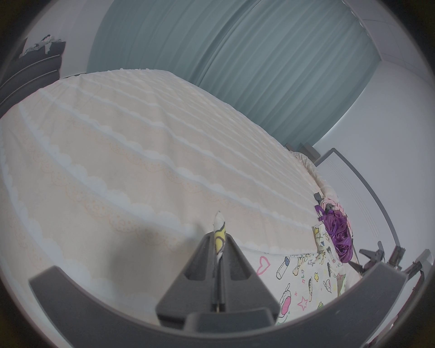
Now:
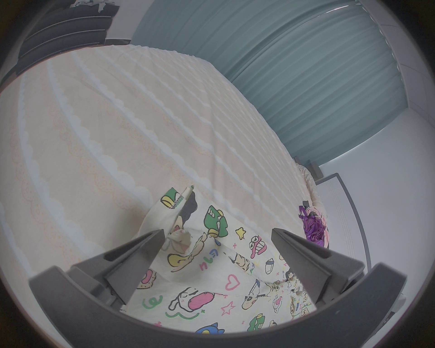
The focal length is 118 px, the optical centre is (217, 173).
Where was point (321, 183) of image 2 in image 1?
[320, 164]
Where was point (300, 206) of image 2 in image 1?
[316, 206]
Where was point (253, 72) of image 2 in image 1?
[218, 68]
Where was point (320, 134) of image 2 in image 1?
[305, 113]
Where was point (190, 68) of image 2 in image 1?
[138, 82]
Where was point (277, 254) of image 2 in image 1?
[312, 300]
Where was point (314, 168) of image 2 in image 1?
[309, 150]
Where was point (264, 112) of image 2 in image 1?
[241, 108]
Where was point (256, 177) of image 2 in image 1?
[264, 213]
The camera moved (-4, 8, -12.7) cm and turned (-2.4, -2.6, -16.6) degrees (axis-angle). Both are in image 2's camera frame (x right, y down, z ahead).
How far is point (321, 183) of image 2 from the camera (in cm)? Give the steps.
Same point in image 1: (320, 164)
Lens distortion: too large to triangulate
Depth by eye: about 127.3 cm
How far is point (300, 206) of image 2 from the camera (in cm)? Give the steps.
Same point in image 1: (316, 206)
Lens distortion: too large to triangulate
Depth by eye: about 54.5 cm
